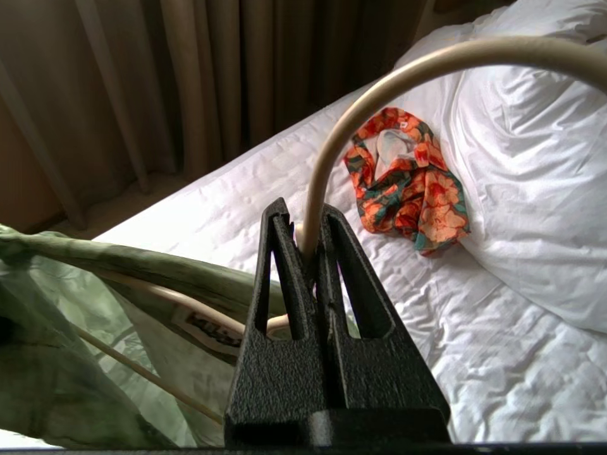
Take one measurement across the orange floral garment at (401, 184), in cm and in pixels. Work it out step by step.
Physical span ≈ 23.0 cm
Endpoints: (358, 207), (444, 162)
Span in pixels = √((444 − 358)² + (207 − 162)²) = 97 px
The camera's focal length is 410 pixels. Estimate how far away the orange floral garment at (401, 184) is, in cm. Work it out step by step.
Distance from the camera = focal length × physical span ÷ span in pixels = 410 × 23.0 ÷ 97 = 97.2 cm
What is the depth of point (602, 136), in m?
0.736
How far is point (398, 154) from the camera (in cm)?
101.0
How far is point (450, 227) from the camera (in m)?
0.883
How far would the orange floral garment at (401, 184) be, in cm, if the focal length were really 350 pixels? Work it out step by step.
Distance from the camera = focal length × physical span ÷ span in pixels = 350 × 23.0 ÷ 97 = 83.0 cm
